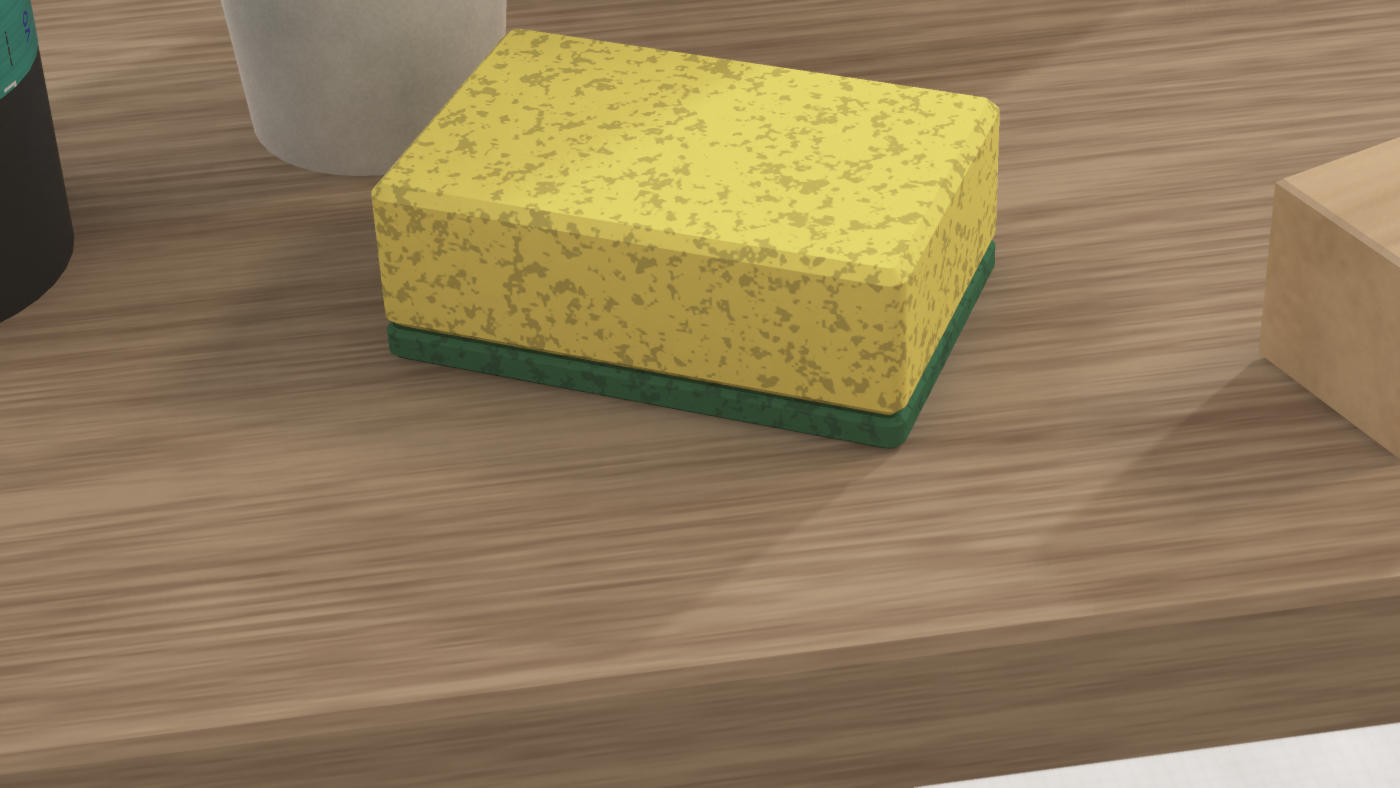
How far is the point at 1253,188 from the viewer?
1.707 feet

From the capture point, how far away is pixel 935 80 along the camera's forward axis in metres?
0.556

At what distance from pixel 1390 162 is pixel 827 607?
119 millimetres

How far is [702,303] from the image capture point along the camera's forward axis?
455 mm

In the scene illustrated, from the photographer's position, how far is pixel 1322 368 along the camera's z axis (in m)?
0.462

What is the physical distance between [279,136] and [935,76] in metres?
0.127

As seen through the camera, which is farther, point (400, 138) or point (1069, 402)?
point (400, 138)

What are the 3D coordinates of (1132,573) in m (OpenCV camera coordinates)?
(0.065, 0.027, 0.432)

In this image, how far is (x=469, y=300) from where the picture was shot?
0.471m

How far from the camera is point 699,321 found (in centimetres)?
45.7

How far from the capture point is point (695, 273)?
1.482 ft

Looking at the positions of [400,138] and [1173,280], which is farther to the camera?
[400,138]

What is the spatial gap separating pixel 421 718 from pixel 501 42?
0.464ft

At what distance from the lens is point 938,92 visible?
48.4cm

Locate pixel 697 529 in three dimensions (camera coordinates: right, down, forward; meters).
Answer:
(0.000, 0.021, 0.444)

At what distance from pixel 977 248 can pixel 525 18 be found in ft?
0.453

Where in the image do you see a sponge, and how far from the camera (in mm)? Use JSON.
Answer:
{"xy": [693, 234], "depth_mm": 450}

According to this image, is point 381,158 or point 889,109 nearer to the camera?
point 889,109
